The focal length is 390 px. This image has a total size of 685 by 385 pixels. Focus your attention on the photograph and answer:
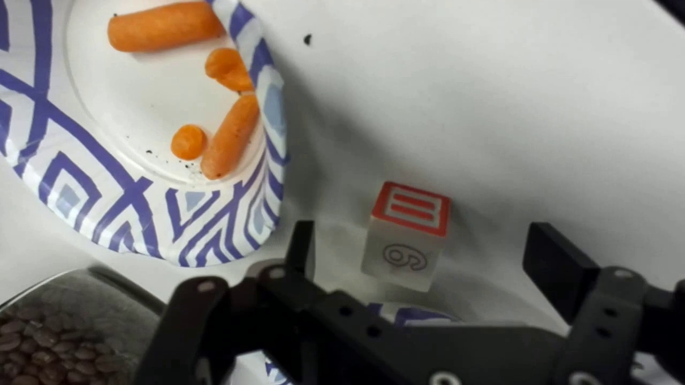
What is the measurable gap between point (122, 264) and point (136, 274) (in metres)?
0.011

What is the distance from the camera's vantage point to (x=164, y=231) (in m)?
0.192

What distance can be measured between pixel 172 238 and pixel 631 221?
199 mm

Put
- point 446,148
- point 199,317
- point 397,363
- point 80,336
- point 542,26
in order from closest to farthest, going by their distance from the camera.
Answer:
point 397,363, point 199,317, point 542,26, point 446,148, point 80,336

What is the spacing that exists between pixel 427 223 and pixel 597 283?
0.058 metres

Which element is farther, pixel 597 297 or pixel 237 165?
pixel 237 165

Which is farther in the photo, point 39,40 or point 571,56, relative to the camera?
point 39,40

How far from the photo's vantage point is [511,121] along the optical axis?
14.7cm

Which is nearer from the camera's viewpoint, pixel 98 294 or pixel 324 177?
pixel 324 177

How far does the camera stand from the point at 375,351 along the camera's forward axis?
78mm

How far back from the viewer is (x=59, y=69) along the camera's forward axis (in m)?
0.183

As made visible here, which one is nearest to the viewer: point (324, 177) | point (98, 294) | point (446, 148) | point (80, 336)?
point (446, 148)

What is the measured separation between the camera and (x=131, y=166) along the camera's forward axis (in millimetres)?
206

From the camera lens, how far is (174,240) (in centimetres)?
18.8

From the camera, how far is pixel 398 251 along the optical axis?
0.153 meters

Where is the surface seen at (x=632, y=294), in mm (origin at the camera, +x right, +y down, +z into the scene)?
(77, 27, 106)

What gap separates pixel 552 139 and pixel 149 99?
0.578 feet

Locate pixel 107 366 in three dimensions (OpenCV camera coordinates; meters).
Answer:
(-0.123, 0.090, 0.204)

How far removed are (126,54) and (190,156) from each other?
5.3cm

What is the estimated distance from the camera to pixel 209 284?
107mm

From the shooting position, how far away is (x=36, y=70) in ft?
0.578

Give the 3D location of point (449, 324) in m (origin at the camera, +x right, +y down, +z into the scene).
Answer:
(0.026, 0.033, 0.098)

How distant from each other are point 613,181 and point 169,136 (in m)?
0.195
